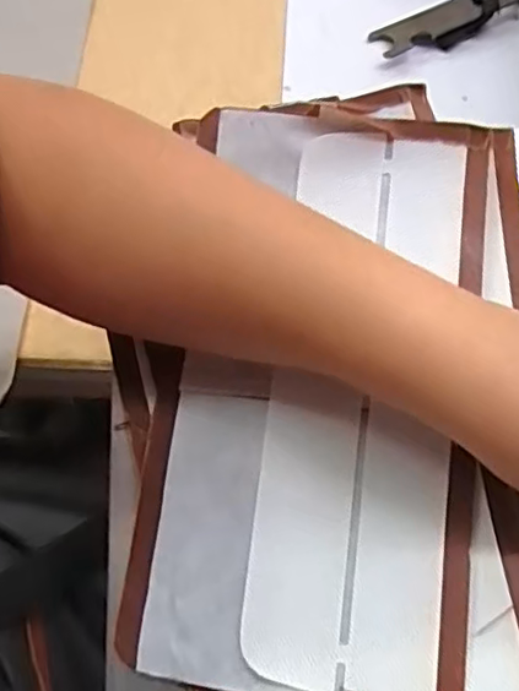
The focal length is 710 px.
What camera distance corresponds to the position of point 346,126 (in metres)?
0.300

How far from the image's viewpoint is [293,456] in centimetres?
27.7

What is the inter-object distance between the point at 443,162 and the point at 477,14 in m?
0.241

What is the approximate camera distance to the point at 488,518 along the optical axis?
0.870ft

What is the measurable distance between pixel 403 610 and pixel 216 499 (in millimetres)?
78

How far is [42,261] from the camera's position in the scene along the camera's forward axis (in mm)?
266

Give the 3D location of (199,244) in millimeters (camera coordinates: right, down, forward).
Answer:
(-20, -34, 239)

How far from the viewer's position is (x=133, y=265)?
24.9cm

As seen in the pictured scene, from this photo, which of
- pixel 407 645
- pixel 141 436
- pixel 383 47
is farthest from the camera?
pixel 383 47

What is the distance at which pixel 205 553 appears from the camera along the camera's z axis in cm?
27.4

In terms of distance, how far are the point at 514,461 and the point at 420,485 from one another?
0.138 feet

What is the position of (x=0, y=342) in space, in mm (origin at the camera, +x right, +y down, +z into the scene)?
(-155, -2, 432)

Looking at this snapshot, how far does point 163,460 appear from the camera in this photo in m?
0.286

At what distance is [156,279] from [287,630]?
0.440 feet

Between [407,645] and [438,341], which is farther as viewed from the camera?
[407,645]

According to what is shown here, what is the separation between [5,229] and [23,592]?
229mm

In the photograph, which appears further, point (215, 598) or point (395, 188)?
point (395, 188)

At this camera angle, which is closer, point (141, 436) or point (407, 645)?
point (407, 645)

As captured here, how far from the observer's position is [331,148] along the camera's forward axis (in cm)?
30.0

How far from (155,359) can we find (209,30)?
0.317 meters

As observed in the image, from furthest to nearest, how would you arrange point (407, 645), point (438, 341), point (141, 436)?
1. point (141, 436)
2. point (407, 645)
3. point (438, 341)

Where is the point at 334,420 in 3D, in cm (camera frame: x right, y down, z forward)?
(2.9, 2.9, 27.7)

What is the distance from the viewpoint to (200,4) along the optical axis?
0.507 m
